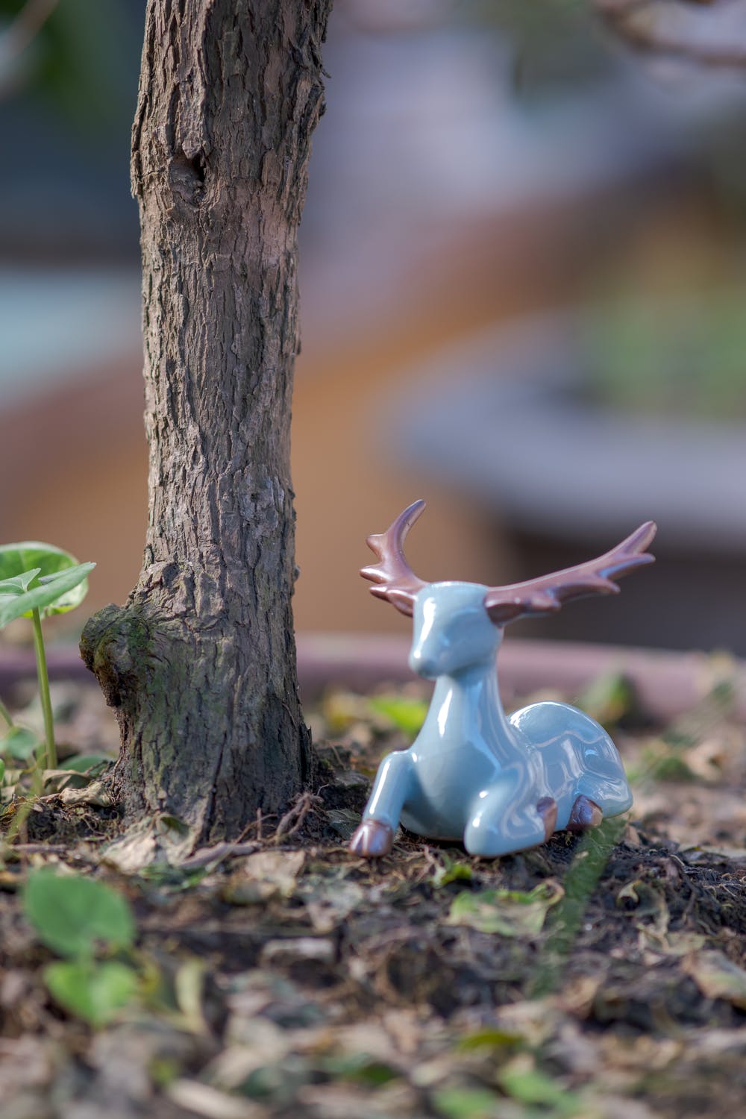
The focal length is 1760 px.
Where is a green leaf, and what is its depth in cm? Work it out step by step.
Location: (506, 910)
Opposite edges: (447, 915), (556, 903)
Size in the image = sqrt((556 - 447)^2 + (915 - 903)^2) = 110 px
Real size: about 2.4 cm
Distance = focal length * real size / size in the image = 1760 * 2.4 / 110 = 38.4 cm
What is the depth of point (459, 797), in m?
0.41
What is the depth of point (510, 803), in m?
0.41
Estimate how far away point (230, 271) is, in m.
0.42
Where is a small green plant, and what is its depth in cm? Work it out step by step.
Location: (82, 942)
Opposite edges: (51, 870), (110, 1020)
Size in the image = sqrt((110 - 51)^2 + (1020 - 870)^2) = 161 px
Real size: about 3.2 cm
Distance = focal length * real size / size in the image = 1760 * 3.2 / 161 = 35.0 cm
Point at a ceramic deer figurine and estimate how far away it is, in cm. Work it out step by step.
Location: (474, 726)
Opposite edges: (424, 505), (488, 854)
Size in the image = sqrt((488 - 424)^2 + (854 - 505)^2) = 355 px
Real size: about 8.3 cm
Distance = focal length * real size / size in the image = 1760 * 8.3 / 355 = 41.1 cm
